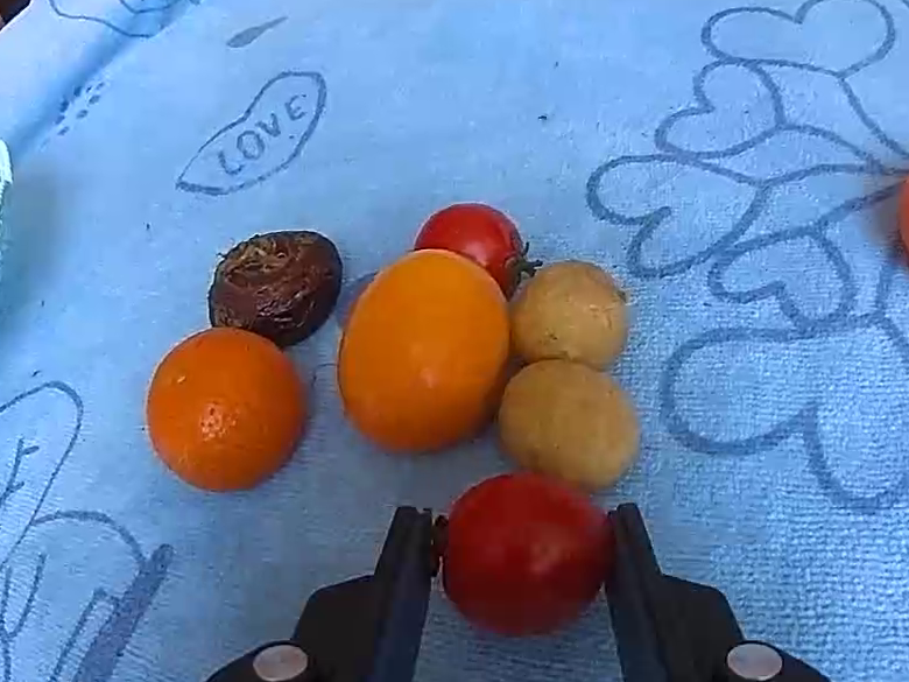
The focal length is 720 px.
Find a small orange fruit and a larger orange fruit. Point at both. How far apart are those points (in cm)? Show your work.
Small orange fruit: pixel (222, 392), depth ≈ 14.9 cm
Larger orange fruit: pixel (422, 356), depth ≈ 14.4 cm
Difference across the image ≈ 4.7 cm
Depth difference = 14.9 - 14.4 = 0.5 cm
Total distance = sqrt(difference across the image^2 + depth difference^2) = sqrt(4.7^2 + 0.5^2) = 4.7 cm
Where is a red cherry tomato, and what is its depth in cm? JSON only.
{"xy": [526, 545], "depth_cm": 10.7}
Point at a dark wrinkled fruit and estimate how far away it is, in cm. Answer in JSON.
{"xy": [280, 282], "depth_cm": 18.4}
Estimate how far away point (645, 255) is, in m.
0.183
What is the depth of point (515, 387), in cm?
14.3
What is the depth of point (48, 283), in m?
0.249
